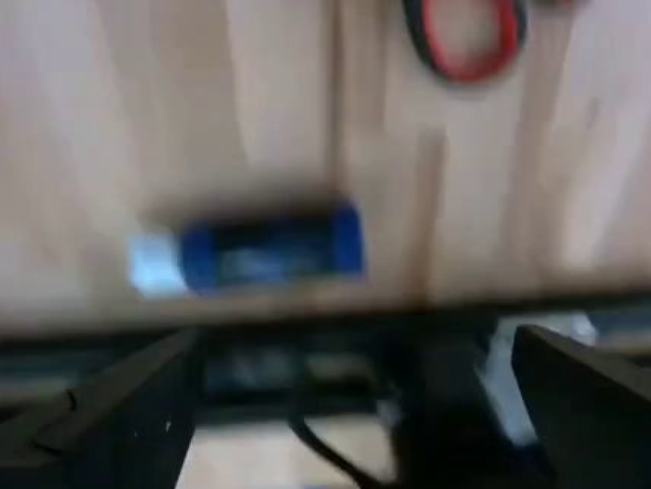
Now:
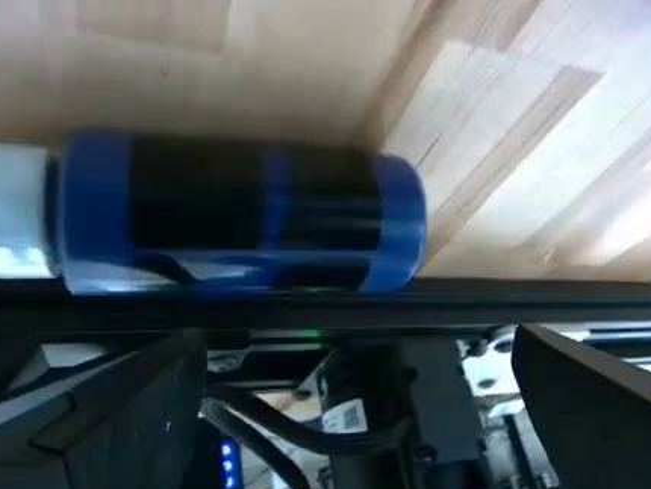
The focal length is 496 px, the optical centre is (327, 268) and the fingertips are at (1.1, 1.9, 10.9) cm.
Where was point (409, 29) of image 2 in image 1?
[327, 129]
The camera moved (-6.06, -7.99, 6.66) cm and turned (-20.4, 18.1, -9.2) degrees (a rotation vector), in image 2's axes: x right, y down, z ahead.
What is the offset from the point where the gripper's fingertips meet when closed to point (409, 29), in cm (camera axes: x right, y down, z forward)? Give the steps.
Match in image 1: (327, 129)
Lens distortion: small
Without the rotation = (327, 129) rotated by (20.4, -18.1, 9.2) degrees = (193, -120)
Disparity in x = 193 - 409 = -216 px
Pixels from centre = 193 - 327 = -134 px
Depth = (focal length * move right - pixels from centre * move ahead) / disparity = (496 * (-6.06) - (-134) * 6.66) / (-216) = (-3005.76 - (-892.44)) / (-216) = -2113.32 / (-216) = 9.8 cm
Right of the camera = (x - centre x) * depth / focal length = (409 - 327) * 9.8 / 496 = 1.6 cm
Down from the camera = (y - centre y) * depth / focal length = (29 - 268) * 9.8 / 496 = -4.7 cm
Offset = (right, down, depth) - fingertips = (1.6, -4.7, 9.8) - (1.1, 1.9, 10.9) = (0.5, -6.6, -1.1) cm
Between the fingers? no
